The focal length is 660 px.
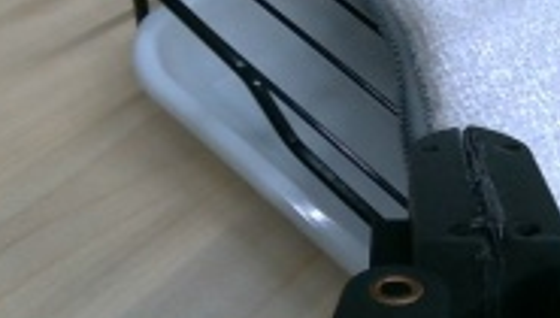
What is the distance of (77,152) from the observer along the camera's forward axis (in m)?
0.189

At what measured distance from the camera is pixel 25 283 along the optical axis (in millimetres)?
168

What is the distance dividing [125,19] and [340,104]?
0.074 m

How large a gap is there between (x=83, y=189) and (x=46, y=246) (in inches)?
0.68

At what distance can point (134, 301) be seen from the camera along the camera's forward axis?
16.7 cm

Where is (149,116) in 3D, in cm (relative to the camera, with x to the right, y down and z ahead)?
(-3.6, -1.2, 19.7)

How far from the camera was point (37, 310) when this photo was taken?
0.541 feet

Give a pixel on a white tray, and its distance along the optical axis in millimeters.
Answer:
[219,101], 175 millimeters

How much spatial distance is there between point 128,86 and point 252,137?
53mm

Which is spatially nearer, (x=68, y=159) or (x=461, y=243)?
(x=461, y=243)

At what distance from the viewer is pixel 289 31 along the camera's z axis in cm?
20.1

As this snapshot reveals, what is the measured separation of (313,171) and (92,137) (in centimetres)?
6.7

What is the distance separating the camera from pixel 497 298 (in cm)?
7.5

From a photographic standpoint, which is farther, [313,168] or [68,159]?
[68,159]

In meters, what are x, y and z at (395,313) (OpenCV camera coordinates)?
(0.012, 0.016, 0.066)

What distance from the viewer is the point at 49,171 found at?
0.186 metres

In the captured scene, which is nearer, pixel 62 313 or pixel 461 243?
pixel 461 243

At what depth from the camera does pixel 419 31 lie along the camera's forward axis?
15.6 centimetres
